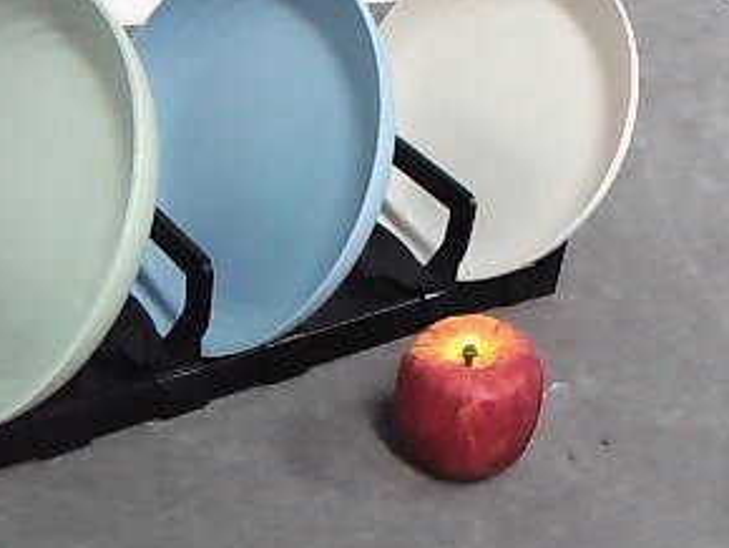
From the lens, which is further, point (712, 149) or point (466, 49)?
point (712, 149)

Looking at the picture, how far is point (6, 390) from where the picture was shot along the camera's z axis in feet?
1.620

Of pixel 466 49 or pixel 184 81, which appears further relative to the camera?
pixel 466 49

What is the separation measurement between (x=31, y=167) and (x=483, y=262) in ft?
0.768

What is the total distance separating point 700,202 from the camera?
2.664 ft

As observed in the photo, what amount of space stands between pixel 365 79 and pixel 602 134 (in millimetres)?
156

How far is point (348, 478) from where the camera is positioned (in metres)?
0.534

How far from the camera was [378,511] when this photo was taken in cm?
51.8

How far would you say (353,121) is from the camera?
1.783ft

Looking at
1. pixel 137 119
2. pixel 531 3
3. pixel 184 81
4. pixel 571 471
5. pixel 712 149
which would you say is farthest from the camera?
pixel 712 149

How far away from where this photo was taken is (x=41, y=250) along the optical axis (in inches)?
20.48

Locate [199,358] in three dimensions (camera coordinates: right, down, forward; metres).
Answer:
(-0.077, 0.041, 0.562)

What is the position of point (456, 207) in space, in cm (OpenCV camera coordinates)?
(5.0, -3.6, 62.5)

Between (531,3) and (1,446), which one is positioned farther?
(531,3)

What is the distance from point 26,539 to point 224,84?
0.250 metres

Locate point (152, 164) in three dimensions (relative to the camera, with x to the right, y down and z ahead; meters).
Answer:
(-0.080, -0.041, 0.466)

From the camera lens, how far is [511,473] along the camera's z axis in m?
0.549

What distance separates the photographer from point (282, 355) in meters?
0.585

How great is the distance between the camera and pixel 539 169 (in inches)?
25.56

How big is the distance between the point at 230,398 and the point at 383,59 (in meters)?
0.181

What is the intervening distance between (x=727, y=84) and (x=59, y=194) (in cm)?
67.2

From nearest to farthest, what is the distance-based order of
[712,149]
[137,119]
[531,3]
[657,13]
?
[137,119] → [531,3] → [712,149] → [657,13]

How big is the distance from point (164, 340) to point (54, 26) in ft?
0.476
